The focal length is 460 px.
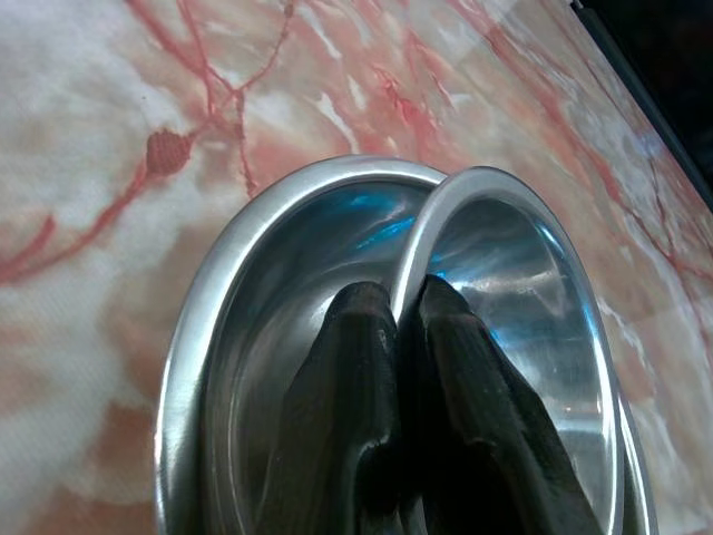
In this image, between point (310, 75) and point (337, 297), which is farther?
point (310, 75)

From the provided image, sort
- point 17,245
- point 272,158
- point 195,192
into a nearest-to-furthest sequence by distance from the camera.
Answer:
point 17,245 < point 195,192 < point 272,158

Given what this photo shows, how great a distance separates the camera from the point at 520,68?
433 mm

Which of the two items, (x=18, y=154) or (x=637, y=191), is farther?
(x=637, y=191)

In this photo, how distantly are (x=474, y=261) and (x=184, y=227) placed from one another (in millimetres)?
93

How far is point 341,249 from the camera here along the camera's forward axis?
15.6cm

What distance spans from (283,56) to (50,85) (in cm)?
10.5

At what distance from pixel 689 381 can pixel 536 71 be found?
0.321m

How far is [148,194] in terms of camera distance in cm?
14.2

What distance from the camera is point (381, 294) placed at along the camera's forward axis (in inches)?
3.28

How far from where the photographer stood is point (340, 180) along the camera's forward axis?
13.4 cm

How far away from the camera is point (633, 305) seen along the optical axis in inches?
14.07

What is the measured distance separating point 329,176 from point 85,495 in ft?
0.324

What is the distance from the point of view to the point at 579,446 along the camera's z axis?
0.152m

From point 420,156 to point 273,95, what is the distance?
3.52 inches

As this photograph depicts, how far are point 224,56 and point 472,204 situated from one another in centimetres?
13.2

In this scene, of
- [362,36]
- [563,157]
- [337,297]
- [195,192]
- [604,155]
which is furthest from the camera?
[604,155]

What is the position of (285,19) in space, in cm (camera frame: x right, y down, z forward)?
(-3.7, -12.5, 22.7)

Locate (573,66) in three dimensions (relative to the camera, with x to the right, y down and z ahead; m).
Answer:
(0.272, -0.258, 0.576)

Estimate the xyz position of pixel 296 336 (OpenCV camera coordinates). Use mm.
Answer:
(-21, 23, 152)

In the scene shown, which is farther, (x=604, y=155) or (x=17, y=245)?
(x=604, y=155)

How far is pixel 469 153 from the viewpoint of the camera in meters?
0.289

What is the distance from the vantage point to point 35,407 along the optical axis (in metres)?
0.103
